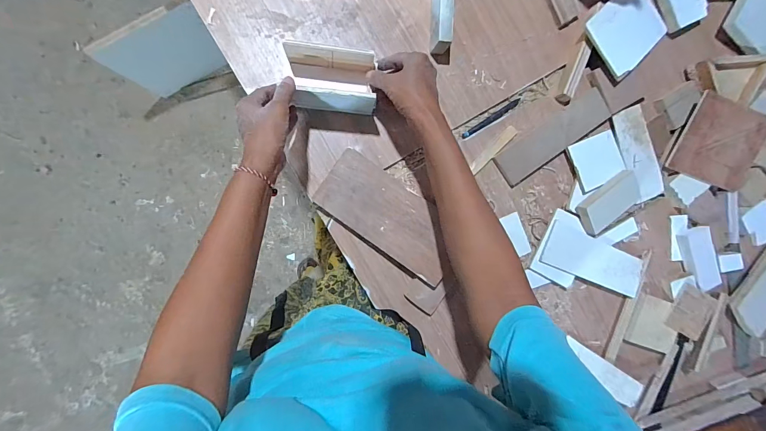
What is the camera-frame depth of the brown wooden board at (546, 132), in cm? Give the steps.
Opposite edges: (501, 172), (604, 100)
Actual span across the view: about 18.9 cm
Apparent span = sqrt((604 - 501)^2 + (172 - 100)^2) = 126 px
Focal length: about 340 px
Depth = focal length * actual span / apparent span = 340 * 18.9 / 126 = 51.0 cm
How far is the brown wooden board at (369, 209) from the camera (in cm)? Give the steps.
Opposite edges: (318, 187), (443, 275)
Actual span across the view: about 21.1 cm
Apparent span = sqrt((443 - 318)^2 + (275 - 187)^2) = 153 px
Depth = focal length * actual span / apparent span = 340 * 21.1 / 153 = 46.9 cm
